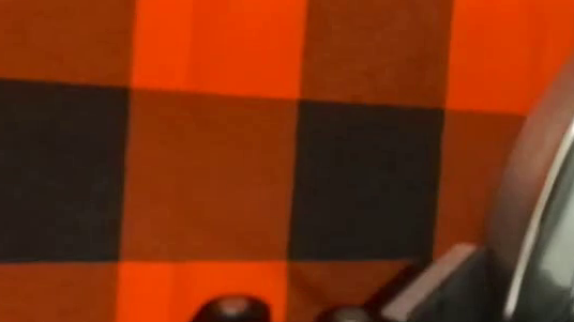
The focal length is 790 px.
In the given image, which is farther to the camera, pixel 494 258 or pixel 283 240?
pixel 283 240

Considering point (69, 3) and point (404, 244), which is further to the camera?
point (404, 244)

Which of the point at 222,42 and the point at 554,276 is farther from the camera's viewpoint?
the point at 222,42

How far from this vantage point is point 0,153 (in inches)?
6.93

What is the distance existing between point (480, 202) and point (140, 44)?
9.8 centimetres

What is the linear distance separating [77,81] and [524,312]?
0.11 metres

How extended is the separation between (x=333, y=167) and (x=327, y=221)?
1.4 centimetres

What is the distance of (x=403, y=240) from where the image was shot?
204 mm

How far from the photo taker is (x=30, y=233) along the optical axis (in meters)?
0.18

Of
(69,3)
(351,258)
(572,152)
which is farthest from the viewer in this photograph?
(351,258)

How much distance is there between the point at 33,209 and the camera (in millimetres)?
178

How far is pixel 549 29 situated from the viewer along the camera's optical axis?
0.707 feet

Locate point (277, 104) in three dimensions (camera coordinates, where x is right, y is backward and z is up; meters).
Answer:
(-0.002, -0.194, 0.014)

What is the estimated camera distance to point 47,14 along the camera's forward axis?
178 millimetres

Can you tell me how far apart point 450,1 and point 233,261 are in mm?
88

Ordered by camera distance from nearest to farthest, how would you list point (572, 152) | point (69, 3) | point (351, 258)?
point (572, 152)
point (69, 3)
point (351, 258)

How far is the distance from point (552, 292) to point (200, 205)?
0.296 ft

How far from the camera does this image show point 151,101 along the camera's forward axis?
0.607ft

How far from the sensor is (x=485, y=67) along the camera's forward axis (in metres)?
0.21

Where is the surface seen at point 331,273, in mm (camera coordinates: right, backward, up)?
(11, -199, -29)

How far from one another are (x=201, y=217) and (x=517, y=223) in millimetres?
82

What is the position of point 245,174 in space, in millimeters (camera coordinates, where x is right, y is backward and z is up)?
(-10, -192, -3)

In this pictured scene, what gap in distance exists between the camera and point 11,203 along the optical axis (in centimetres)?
17.7
